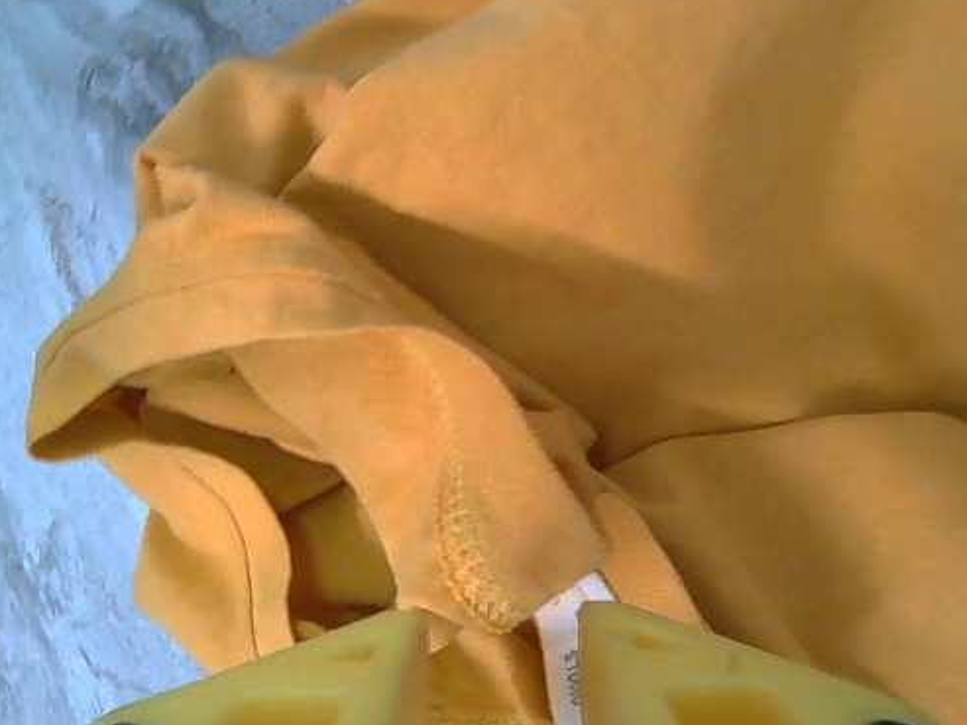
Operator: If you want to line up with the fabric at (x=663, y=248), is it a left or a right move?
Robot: Right, that's it.
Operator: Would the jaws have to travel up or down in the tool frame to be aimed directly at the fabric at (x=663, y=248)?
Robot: Go up.
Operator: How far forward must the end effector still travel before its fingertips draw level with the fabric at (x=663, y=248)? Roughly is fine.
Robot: It's 3 inches.
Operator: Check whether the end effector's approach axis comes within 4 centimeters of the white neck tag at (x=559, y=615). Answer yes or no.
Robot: yes
